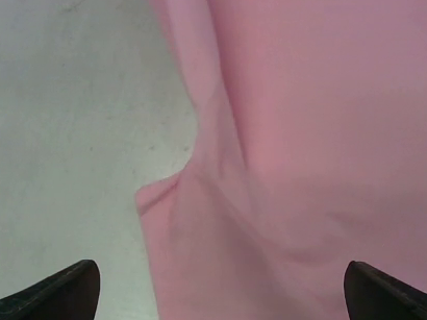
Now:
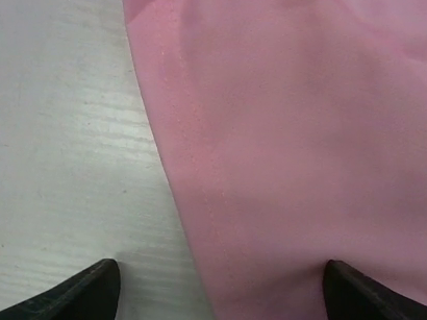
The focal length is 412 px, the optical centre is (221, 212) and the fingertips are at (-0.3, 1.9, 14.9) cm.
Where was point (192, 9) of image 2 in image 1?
[173, 212]
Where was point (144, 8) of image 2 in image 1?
[148, 209]
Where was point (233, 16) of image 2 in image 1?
[196, 218]
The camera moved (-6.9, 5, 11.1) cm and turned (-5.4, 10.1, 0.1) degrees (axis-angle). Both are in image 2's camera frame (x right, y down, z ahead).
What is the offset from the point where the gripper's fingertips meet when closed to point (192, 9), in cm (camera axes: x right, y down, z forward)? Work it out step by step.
In image 1: (173, 212)
Lens distortion: small
Without the rotation = (173, 212) rotated by (5.4, -10.1, -0.1) degrees = (97, 172)
Parallax in y = 172 - 9 = 163 px
Pixels from centre = 172 - 212 = -40 px
Depth = (focal length * move down - pixels from centre * move ahead) / parallax = (412 * 5 - (-40) * 11.1) / 163 = (2060 - (-444)) / 163 = 2504 / 163 = 15.4 cm
Right of the camera = (x - centre x) * depth / focal length = (192 - 221) * 15.4 / 412 = -1.1 cm
Down from the camera = (y - centre y) * depth / focal length = (9 - 212) * 15.4 / 412 = -7.6 cm
From the fingertips = (right, down, depth) - fingertips = (-1.1, -7.6, 15.4) - (-0.3, 1.9, 14.9) = (-0.8, -9.5, 0.5) cm
Between the fingers? no
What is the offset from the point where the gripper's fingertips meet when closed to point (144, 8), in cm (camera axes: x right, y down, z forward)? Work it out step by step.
In image 1: (148, 209)
Lens distortion: small
Without the rotation = (148, 209) rotated by (5.4, -10.1, -0.1) degrees = (69, 169)
Parallax in y = 169 - 8 = 161 px
Pixels from centre = 169 - 212 = -43 px
Depth = (focal length * move down - pixels from centre * move ahead) / parallax = (412 * 5 - (-43) * 11.1) / 161 = (2060 - (-477.3)) / 161 = 2537.3 / 161 = 15.8 cm
Right of the camera = (x - centre x) * depth / focal length = (144 - 221) * 15.8 / 412 = -3.0 cm
Down from the camera = (y - centre y) * depth / focal length = (8 - 212) * 15.8 / 412 = -7.8 cm
From the fingertips = (right, down, depth) - fingertips = (-3.0, -7.8, 15.8) - (-0.3, 1.9, 14.9) = (-2.7, -9.7, 0.9) cm
Between the fingers? no
